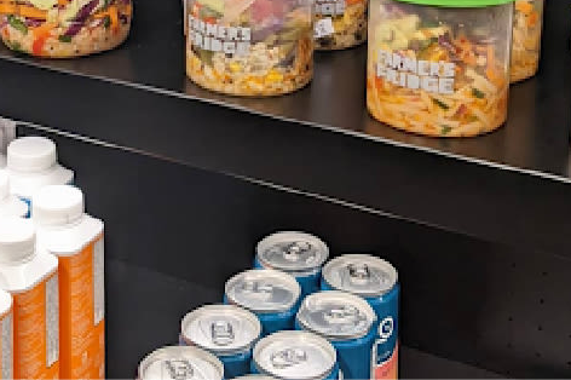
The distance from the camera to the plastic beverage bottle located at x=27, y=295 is 1.42 m.
